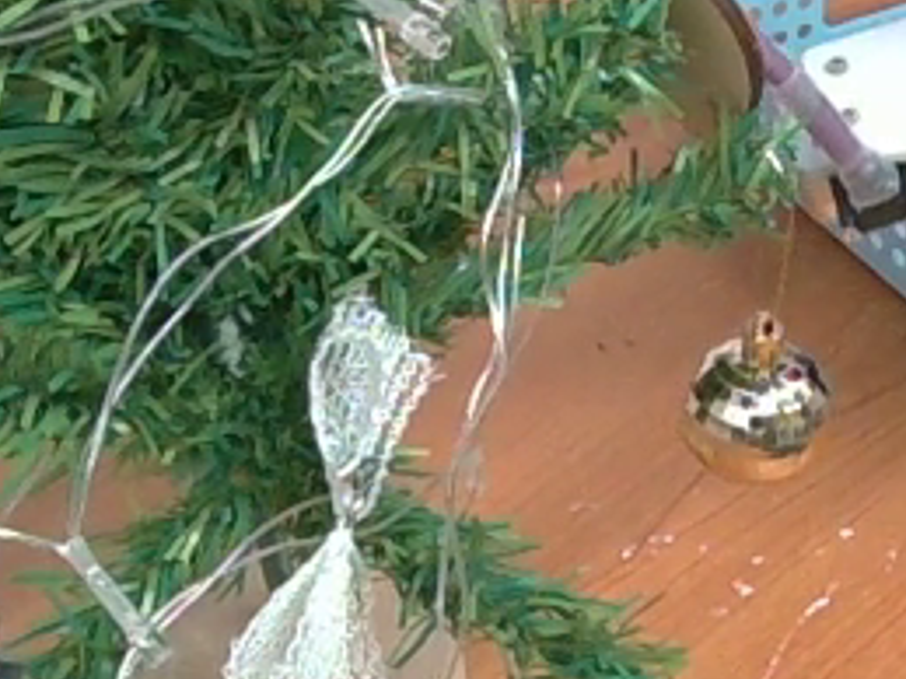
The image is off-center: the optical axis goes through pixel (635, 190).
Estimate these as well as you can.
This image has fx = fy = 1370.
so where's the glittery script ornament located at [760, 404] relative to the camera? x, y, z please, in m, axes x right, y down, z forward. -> (0.031, 0.053, 0.338)
